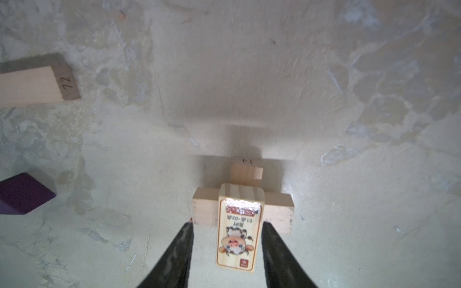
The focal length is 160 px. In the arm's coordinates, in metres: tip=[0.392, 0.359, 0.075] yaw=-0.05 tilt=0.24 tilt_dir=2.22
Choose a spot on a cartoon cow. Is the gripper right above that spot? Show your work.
Cartoon cow: pixel (234, 244)
Going straight down, the gripper lands at: (229, 218)
Gap right in the image ~ 0.003 m
Gap up in the image ~ -0.021 m
Image right, in the arm's axes = (cos(yaw), sin(yaw)) = (cos(-0.05), sin(-0.05)) = (0.999, -0.050)
Image up, in the arm's axes = (-sin(yaw), cos(yaw)) = (0.050, 0.999)
Move = gap right * image right + gap up * image up = 0.003 * (0.999, -0.050) + (-0.021) * (0.050, 0.999) = (0.002, -0.021) m
Goal = tip + move = (0.392, 0.359) + (0.002, -0.021) = (0.394, 0.338) m
Length of the move = sqrt(0.002**2 + (-0.021)**2) = 0.021 m
Lined up (within 0.02 m)? 0.021 >= 0.02, so no
